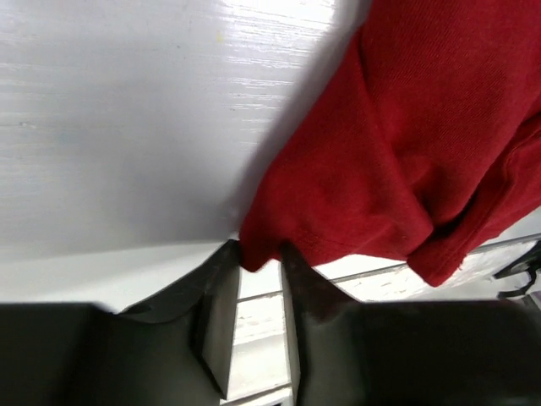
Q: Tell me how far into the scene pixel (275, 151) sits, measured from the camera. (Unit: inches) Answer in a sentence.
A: That's 5 in.
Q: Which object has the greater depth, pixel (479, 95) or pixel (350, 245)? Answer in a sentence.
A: That's pixel (350, 245).
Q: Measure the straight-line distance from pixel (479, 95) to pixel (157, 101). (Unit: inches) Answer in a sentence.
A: My estimate is 4 in.
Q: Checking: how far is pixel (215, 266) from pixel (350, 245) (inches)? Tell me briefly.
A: Roughly 3 in in a straight line.
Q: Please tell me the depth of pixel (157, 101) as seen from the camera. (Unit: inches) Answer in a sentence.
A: Its depth is about 3 in.
